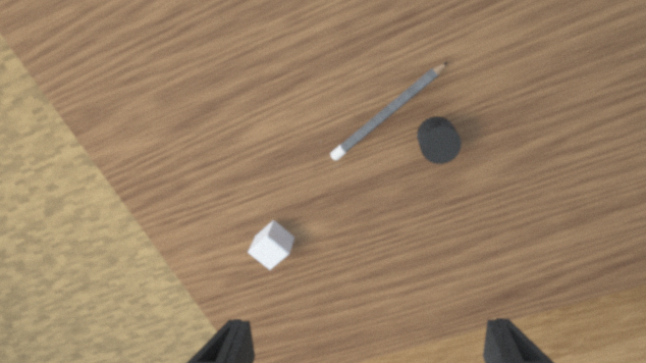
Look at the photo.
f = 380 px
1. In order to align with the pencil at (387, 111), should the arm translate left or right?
right
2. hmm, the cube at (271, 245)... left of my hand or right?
left
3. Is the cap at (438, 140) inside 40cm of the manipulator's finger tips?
yes
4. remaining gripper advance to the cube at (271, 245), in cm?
25.0cm
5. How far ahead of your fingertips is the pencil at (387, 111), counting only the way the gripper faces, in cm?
26.6cm
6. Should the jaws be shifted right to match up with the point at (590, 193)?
yes
